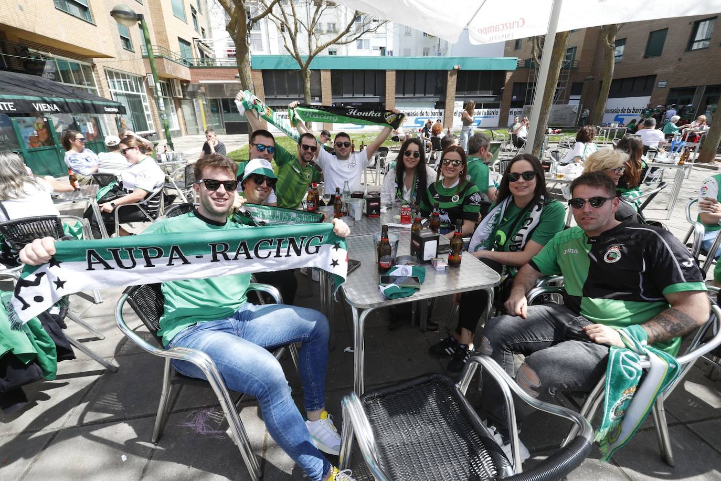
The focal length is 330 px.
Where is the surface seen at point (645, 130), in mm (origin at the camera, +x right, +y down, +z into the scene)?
(7613, -2935, 8680)

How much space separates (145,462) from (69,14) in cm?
1593

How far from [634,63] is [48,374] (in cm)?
3648

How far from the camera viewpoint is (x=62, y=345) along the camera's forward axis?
2336 millimetres

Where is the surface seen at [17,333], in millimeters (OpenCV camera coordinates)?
(-2148, 584, 2037)

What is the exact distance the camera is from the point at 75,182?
5.14 m

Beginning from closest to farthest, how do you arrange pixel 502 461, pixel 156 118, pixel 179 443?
1. pixel 502 461
2. pixel 179 443
3. pixel 156 118

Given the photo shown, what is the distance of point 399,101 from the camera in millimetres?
29000

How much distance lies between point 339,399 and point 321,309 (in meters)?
0.90

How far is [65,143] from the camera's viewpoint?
6285mm

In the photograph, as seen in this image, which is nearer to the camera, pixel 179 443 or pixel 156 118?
pixel 179 443

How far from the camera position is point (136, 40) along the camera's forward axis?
695 inches

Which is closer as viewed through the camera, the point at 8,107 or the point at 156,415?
the point at 156,415

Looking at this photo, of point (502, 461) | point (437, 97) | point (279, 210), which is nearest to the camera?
point (502, 461)

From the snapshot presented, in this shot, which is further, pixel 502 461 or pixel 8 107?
pixel 8 107

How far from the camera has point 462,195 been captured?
316 centimetres

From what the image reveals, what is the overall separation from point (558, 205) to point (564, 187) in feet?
9.24

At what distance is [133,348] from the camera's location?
9.39ft

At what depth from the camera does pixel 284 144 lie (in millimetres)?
16594

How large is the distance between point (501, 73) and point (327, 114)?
3121 cm

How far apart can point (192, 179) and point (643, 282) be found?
22.8ft

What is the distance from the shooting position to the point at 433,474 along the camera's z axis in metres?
1.42

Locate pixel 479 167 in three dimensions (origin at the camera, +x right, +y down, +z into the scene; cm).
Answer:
(144, -89, 394)
